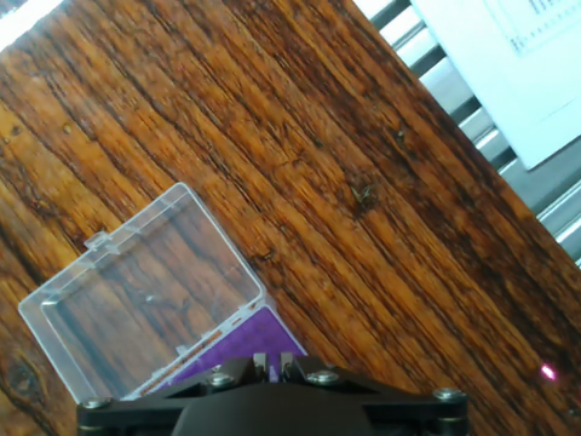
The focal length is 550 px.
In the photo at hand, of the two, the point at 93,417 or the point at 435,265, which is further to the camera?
the point at 435,265

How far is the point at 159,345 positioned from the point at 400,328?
0.156m

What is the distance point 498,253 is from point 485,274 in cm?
1.5

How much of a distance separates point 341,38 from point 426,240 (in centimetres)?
14.1

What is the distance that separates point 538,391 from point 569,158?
152mm

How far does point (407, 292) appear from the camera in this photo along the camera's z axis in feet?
1.164

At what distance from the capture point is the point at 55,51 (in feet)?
1.149

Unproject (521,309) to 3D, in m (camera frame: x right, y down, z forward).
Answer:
(0.148, 0.059, 0.356)

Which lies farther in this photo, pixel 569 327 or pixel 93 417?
pixel 569 327

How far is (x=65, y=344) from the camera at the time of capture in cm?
35.0

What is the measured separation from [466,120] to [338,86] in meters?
0.086

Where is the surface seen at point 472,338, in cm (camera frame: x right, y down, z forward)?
(11.7, 7.7, 35.5)

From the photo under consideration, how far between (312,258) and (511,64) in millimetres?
178

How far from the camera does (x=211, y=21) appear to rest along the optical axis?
0.351 metres

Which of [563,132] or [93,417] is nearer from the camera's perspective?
[93,417]

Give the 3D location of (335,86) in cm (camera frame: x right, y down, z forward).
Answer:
(2.9, -8.5, 35.3)

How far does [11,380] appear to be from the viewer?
1.155 ft

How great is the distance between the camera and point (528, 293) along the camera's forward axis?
355 millimetres

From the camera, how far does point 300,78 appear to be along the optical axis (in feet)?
1.156

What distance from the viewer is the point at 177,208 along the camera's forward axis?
0.351m

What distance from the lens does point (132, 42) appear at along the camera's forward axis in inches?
13.81
